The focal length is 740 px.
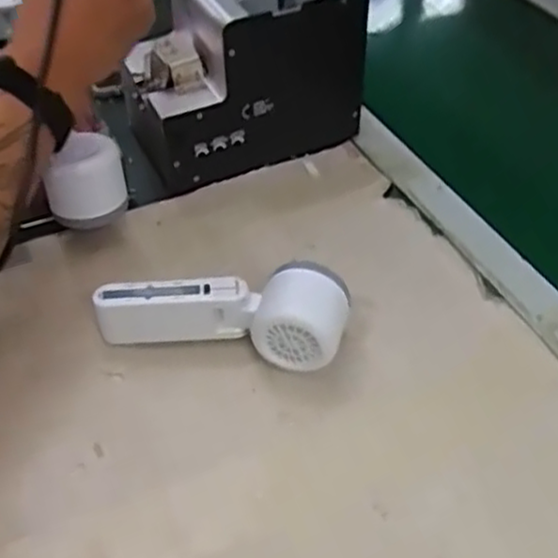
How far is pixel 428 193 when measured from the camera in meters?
0.614

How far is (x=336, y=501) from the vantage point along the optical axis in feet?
1.420

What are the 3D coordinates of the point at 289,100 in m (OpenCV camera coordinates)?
(0.009, -0.145, 0.599)

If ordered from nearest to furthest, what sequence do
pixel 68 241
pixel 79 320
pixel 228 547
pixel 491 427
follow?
pixel 228 547, pixel 491 427, pixel 79 320, pixel 68 241

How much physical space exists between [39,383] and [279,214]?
0.238 metres

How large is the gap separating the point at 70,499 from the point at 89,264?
197 mm

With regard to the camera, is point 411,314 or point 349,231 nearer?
point 411,314

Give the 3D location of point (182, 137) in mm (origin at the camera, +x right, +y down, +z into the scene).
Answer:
(-76, -111, 580)

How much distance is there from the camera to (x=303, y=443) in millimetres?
461

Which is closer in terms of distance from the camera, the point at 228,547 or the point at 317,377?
the point at 228,547

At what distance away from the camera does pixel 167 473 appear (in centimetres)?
44.9

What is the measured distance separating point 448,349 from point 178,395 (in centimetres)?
18.6

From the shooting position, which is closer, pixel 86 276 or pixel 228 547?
pixel 228 547

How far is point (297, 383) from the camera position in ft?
1.633

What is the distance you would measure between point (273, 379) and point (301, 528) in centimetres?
11.0

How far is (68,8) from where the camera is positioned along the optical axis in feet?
1.497

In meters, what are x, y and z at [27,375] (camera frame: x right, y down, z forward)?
(-0.168, 0.064, 0.491)

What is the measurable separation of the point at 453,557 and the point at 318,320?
159 millimetres

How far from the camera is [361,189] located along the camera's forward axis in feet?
2.042

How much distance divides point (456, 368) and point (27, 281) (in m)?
0.318

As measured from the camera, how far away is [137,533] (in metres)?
0.420

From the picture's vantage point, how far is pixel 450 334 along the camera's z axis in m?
0.517

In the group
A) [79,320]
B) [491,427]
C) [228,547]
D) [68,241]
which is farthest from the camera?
[68,241]
